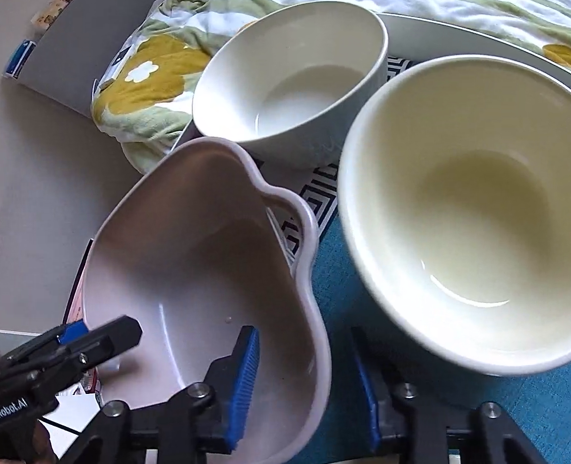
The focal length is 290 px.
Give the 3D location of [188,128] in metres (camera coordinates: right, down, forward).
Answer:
(-0.064, -0.069, 0.175)

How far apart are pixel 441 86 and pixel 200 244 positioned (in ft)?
0.506

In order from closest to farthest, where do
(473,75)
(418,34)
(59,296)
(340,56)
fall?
(473,75), (418,34), (340,56), (59,296)

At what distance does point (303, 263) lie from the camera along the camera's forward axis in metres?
0.086

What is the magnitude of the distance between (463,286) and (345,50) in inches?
5.75

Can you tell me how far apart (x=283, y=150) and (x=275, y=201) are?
41 millimetres

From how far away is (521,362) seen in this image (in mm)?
51

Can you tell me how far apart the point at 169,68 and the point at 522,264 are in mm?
644

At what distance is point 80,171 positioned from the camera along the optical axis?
791 millimetres

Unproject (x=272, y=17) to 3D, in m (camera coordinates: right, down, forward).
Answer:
(-0.010, -0.139, 0.148)

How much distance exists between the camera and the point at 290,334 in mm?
142

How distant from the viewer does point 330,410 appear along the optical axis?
0.123 metres

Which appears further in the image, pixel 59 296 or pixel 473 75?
pixel 59 296

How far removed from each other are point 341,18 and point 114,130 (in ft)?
1.652

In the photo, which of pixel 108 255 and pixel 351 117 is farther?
pixel 108 255

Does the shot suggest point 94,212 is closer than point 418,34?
No

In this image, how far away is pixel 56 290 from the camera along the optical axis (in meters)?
0.845

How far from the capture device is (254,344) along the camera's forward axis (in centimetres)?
10.7

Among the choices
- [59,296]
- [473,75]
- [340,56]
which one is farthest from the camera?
[59,296]

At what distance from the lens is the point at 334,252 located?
14.5cm

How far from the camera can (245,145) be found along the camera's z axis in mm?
123

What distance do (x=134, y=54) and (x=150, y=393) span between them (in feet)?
2.381

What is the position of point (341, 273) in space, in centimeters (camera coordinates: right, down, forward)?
(2.8, 2.1, 14.0)
